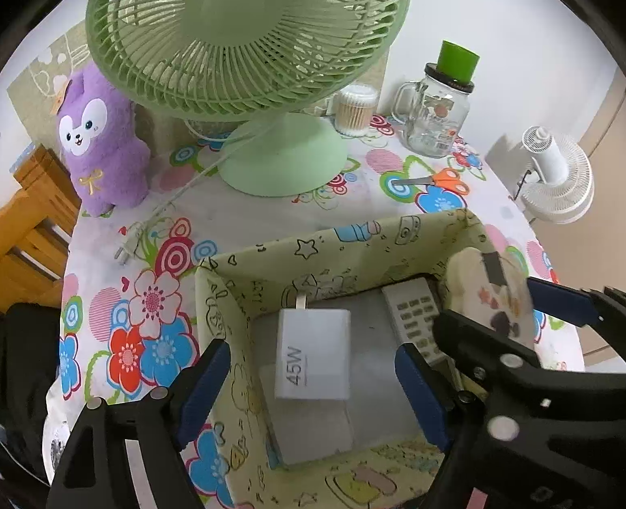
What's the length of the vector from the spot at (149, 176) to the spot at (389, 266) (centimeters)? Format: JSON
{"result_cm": 35.2}
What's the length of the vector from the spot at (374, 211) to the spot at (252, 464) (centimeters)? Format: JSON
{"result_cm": 26.1}
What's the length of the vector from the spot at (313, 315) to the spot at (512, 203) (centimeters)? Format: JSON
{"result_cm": 38.8}
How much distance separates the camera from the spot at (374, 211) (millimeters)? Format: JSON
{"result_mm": 275}
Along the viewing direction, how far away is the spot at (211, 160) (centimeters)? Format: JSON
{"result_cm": 31.6}
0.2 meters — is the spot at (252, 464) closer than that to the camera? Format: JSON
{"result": true}
